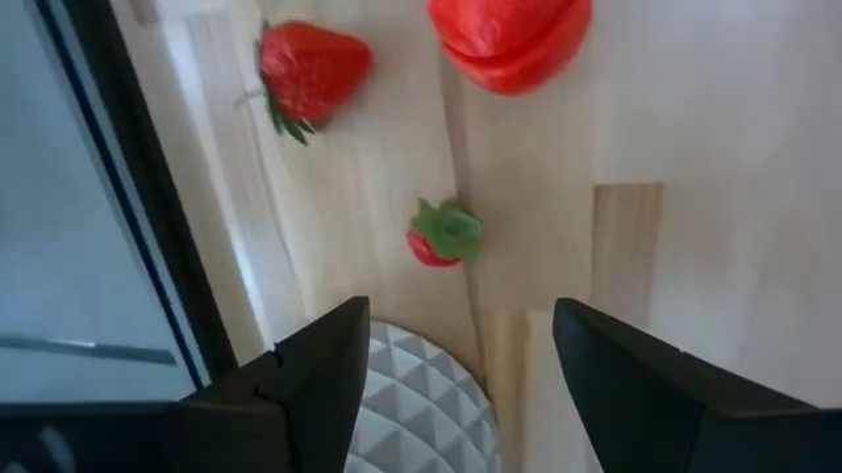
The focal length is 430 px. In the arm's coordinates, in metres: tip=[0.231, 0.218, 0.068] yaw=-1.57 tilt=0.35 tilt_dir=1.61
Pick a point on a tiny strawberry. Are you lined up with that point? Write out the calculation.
Tiny strawberry: at (442, 235)
Spot straight below the gripper: (506, 235)
Gap right in the picture ≈ -0.019 m
Gap up in the picture ≈ 0.005 m
Picture right, in the arm's axes = (cos(yaw), sin(yaw)) = (cos(-1.57), sin(-1.57)) = (0.001, -1.000)
Picture up, in the arm's axes = (-sin(yaw), cos(yaw)) = (1.000, 0.001)
Move = gap right × picture right + gap up × picture up = -0.019 × (0.001, -1.000) + 0.005 × (1.000, 0.001) = (0.005, 0.019) m
New position = tip + move = (0.231, 0.218) + (0.005, 0.019) = (0.236, 0.237) m
Length of the move = √(0.005² + 0.019²) = 0.01965 m
Lined up (within 0.02 m)? 0.01965 < 0.02, so yes
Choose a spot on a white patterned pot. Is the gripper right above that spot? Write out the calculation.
White patterned pot: at (424, 404)
Spot straight below the gripper: (506, 235)
Gap right in the picture ≈ -0.021 m
Gap up in the picture ≈ -0.057 m
Picture right, in the arm's axes = (cos(yaw), sin(yaw)) = (cos(-1.57), sin(-1.57)) = (0.001, -1.000)
Picture up, in the arm's axes = (-sin(yaw), cos(yaw)) = (1.000, 0.001)
Move = gap right × picture right + gap up × picture up = -0.021 × (0.001, -1.000) + (-0.057) × (1.000, 0.001) = (-0.057, 0.021) m
New position = tip + move = (0.231, 0.218) + (-0.057, 0.021) = (0.174, 0.239) m
Length of the move = √((-0.057)² + 0.021²) = 0.061 m
Lined up (within 0.02 m)? 0.061 ≥ 0.02, so no
